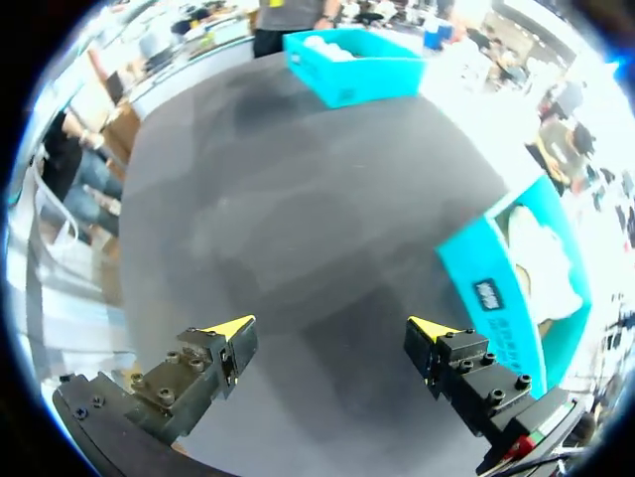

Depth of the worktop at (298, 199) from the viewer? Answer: Approximately 36 centimetres
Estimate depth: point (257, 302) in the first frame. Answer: Approximately 30 centimetres
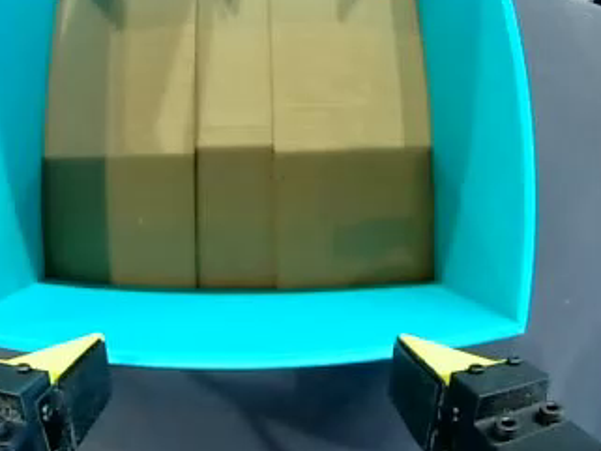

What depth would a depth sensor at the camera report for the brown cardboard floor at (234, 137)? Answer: Approximately 32 centimetres
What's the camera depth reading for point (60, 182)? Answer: Approximately 30 centimetres
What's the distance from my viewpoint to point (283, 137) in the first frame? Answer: Approximately 41 centimetres
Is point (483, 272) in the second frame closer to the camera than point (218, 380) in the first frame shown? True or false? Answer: False
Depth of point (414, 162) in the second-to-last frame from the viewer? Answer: Approximately 39 centimetres
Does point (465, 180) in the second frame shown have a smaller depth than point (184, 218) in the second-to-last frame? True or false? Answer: True
